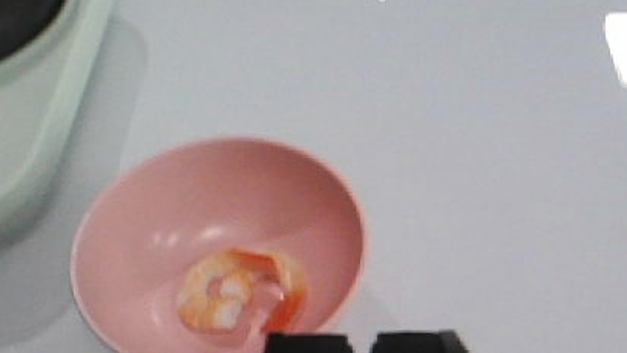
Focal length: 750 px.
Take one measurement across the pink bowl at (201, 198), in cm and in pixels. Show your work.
Physical span ≈ 13.3 cm
Edges: (90, 325), (344, 185)
Span in the image = √((344 − 90)² + (325 − 185)²) = 290 px
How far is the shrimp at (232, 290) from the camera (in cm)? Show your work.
Physical span ≈ 6.4 cm
Edges: (180, 290), (307, 290)
Span in the image = 307 − 180 = 127 px
Distance from the camera = focal length × physical span / span in the image = 750 × 6.4 / 127 = 37.8 cm
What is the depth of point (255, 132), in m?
0.472
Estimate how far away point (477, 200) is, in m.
0.440
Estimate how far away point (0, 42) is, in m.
0.413
